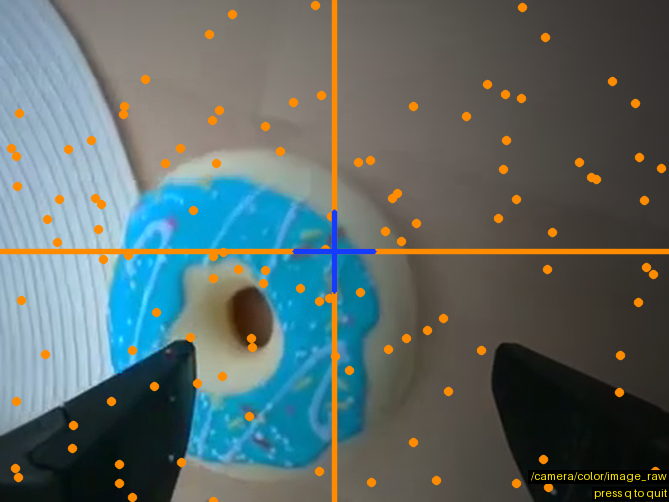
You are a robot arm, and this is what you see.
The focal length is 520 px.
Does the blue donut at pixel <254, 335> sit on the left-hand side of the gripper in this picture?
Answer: Yes
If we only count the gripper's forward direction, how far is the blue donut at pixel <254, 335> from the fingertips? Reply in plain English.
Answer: Around 2.7 centimetres forward.
